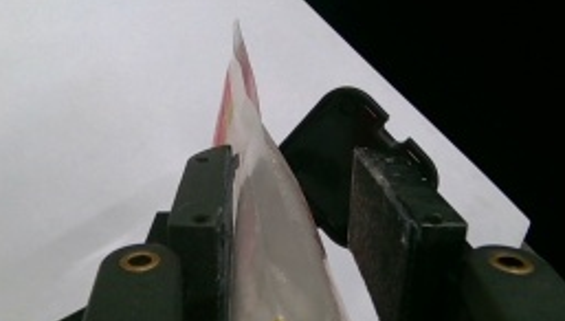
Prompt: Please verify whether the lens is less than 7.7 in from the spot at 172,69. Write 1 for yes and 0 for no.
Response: 0

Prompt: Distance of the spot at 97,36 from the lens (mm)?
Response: The spot at 97,36 sits about 389 mm away.

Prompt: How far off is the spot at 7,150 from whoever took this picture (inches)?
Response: 11.7 in, roughly.

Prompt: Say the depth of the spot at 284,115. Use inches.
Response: 17.6 in.

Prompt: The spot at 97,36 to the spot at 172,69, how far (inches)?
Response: My estimate is 2.6 in.

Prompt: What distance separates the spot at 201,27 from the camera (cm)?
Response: 45.8 cm.

